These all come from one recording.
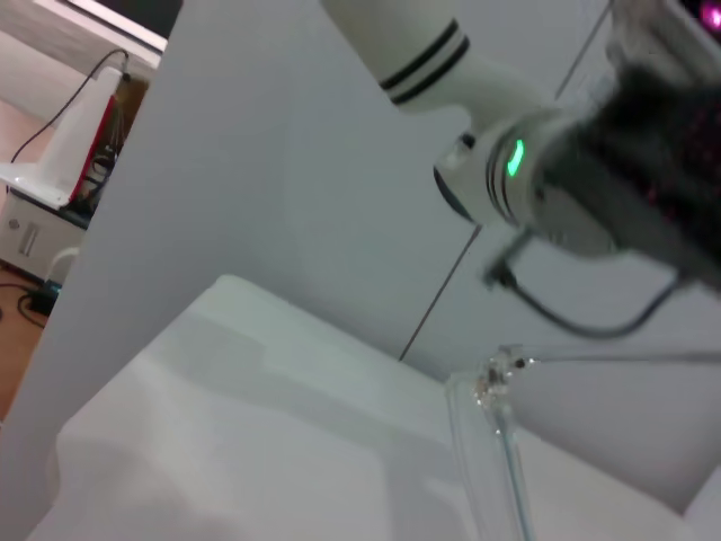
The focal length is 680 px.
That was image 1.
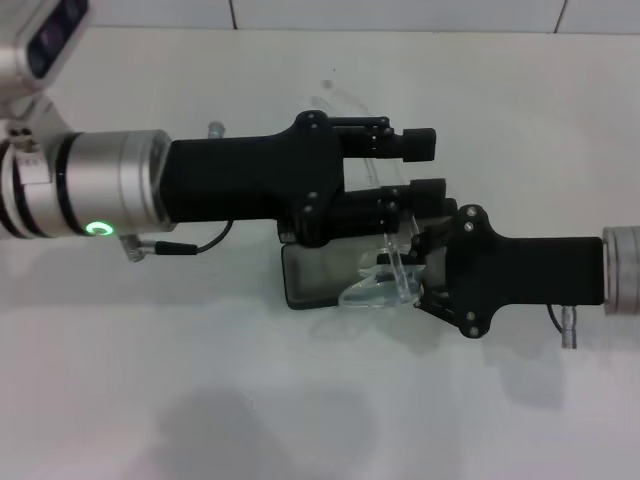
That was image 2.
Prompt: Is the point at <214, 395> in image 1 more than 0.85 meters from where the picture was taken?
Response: No.

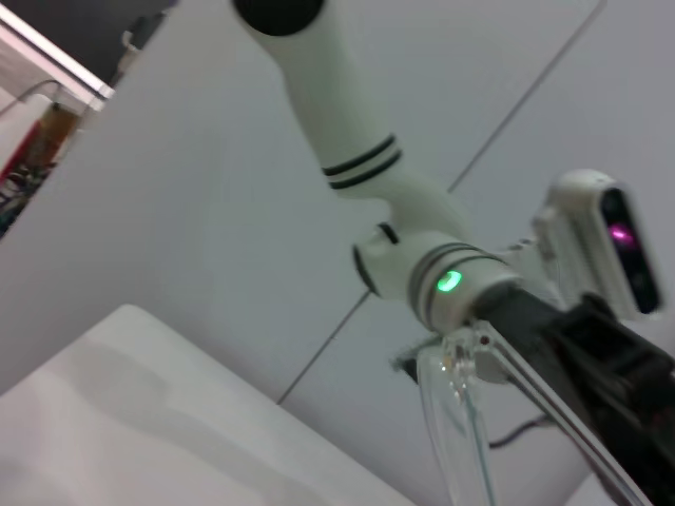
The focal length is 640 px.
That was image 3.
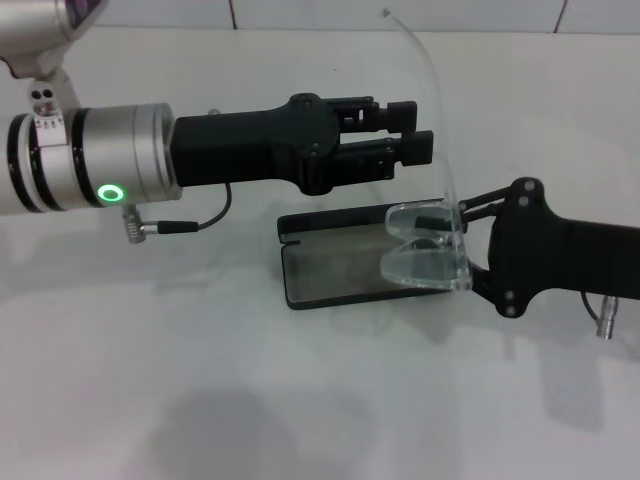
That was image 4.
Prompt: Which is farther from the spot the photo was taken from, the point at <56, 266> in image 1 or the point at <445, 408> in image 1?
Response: point at <56, 266> in image 1

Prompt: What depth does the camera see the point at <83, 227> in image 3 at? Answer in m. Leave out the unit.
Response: 0.759

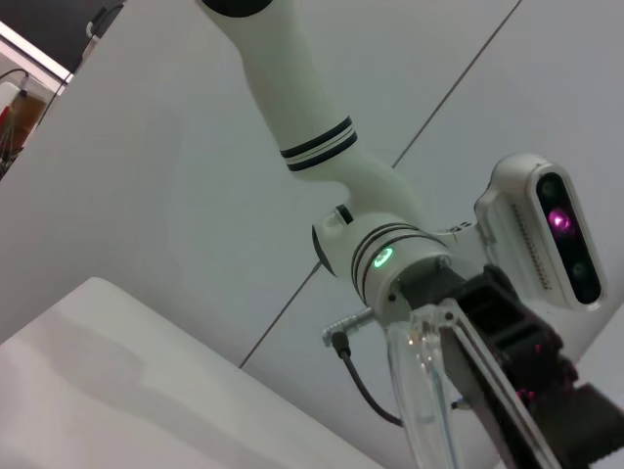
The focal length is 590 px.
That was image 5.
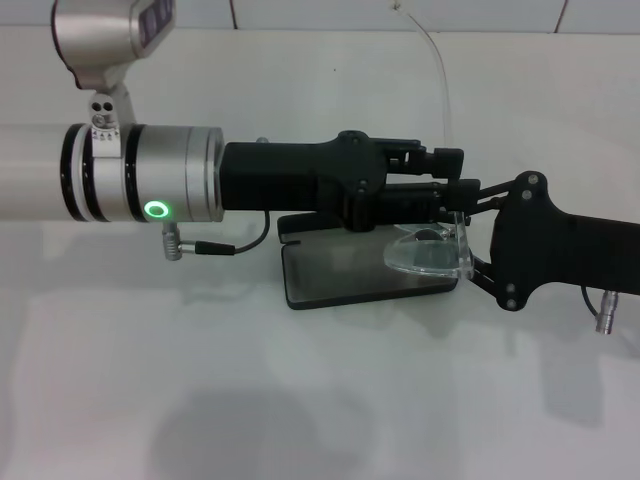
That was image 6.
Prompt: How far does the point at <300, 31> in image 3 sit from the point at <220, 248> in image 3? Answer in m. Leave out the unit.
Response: 0.429

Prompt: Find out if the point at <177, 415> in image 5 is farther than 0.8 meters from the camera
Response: No.

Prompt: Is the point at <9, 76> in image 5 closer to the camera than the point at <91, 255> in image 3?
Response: No.

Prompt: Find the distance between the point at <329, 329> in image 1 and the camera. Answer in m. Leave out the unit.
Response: 0.749

